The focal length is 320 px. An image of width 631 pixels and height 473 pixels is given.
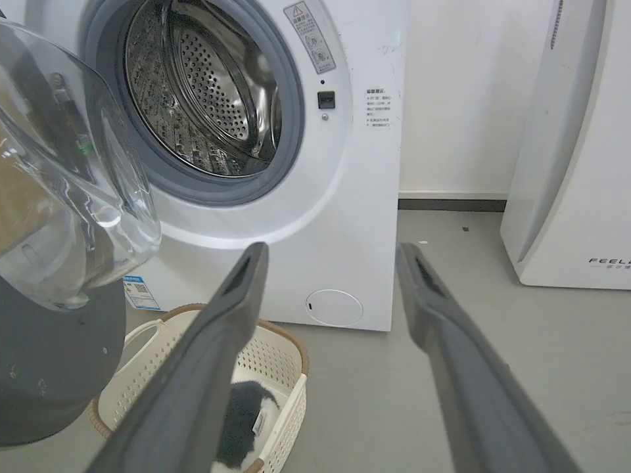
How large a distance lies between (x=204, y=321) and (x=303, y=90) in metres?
0.407

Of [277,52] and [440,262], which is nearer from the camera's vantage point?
[277,52]

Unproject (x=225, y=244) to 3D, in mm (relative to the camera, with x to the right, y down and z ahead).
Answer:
(-167, 13, 610)

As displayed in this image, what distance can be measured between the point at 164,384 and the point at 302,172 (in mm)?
453

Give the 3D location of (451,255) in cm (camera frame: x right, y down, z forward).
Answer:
(37.3, 5.1, 88.2)

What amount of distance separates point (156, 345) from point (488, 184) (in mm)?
962

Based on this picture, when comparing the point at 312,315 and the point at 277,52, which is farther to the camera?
the point at 312,315

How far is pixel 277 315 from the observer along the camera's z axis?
696 mm

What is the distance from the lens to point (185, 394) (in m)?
0.065

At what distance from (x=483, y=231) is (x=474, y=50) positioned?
0.488 m

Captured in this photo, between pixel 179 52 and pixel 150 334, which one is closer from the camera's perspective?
pixel 150 334

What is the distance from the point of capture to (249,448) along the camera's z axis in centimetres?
43.2

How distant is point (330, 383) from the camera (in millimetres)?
620

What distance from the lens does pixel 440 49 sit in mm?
782

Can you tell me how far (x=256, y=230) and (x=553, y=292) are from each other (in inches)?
27.26

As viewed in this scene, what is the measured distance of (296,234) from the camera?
0.553 m

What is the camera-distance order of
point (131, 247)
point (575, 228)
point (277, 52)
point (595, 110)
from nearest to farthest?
point (131, 247), point (277, 52), point (595, 110), point (575, 228)

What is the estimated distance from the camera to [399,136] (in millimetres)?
418

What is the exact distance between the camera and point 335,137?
1.493 feet

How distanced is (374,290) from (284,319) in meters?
0.217

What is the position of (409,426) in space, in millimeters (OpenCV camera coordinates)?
(160, 324, 544)

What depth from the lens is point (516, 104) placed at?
0.818 metres

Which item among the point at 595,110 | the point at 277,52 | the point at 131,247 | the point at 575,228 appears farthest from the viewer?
the point at 575,228
